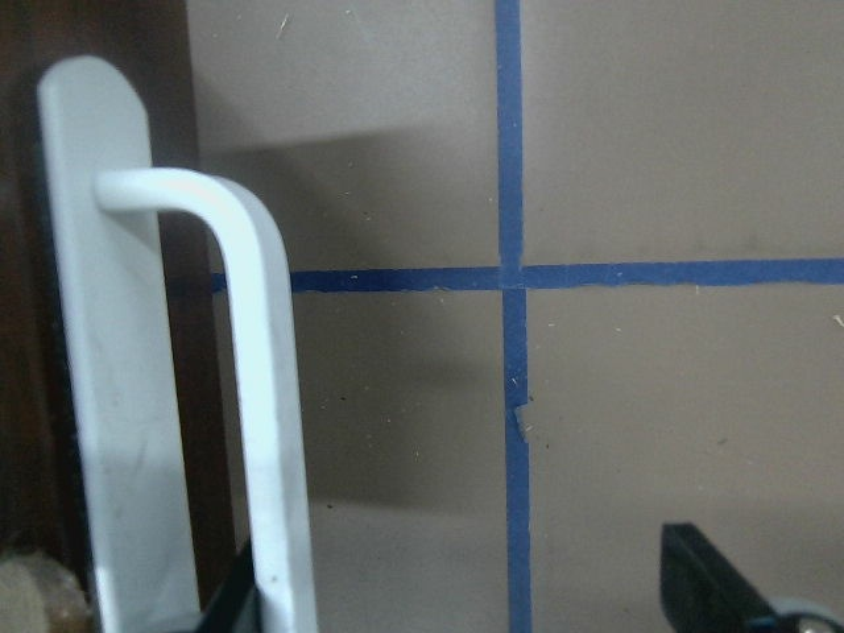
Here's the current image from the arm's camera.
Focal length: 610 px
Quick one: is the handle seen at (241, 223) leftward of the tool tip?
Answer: yes
